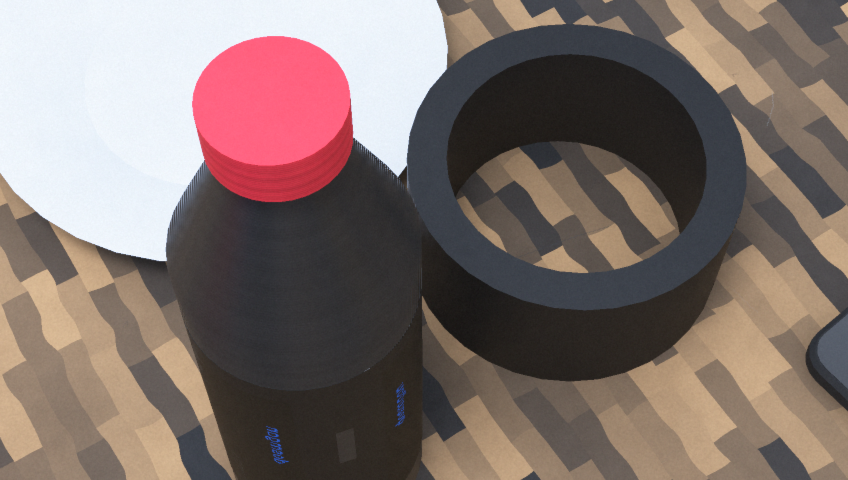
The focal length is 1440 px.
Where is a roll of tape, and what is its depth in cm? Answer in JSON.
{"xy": [604, 112], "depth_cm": 46.2}
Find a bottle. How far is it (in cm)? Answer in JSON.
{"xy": [299, 273], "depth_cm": 29.2}
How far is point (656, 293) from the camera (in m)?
0.40
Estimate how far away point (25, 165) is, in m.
0.46
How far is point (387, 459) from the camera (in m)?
0.38
